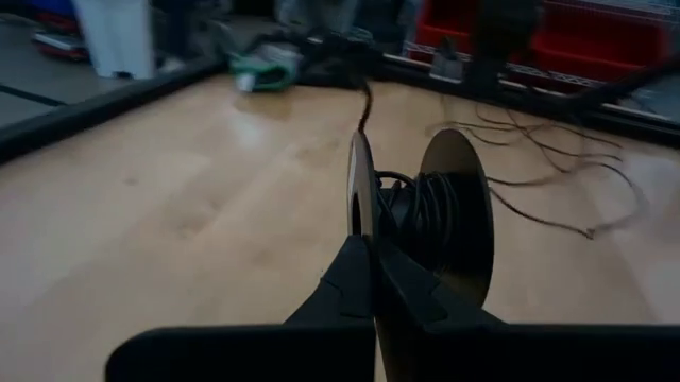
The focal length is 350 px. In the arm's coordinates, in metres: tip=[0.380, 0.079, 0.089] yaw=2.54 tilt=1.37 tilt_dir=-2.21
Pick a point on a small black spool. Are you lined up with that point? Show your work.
Small black spool: pixel (420, 213)
Spot straight below the gripper: (373, 253)
Gap right in the picture ≈ 0.018 m
Gap up in the picture ≈ 0.021 m
Picture right, in the arm's axes = (cos(yaw), sin(yaw)) = (cos(2.54), sin(2.54)) = (-0.824, 0.566)
Picture up, in the arm's axes = (-sin(yaw), cos(yaw)) = (-0.566, -0.824)
Move = gap right * picture right + gap up * picture up = 0.018 * (-0.824, 0.566) + 0.021 * (-0.566, -0.824) = (-0.027, -0.007) m
Goal = tip + move = (0.380, 0.079) + (-0.027, -0.007) = (0.353, 0.072) m
Length of the move = sqrt((-0.027)^2 + (-0.007)^2) = 0.028 m
Lined up (within 0.02 m)? 0.028 >= 0.02, so no
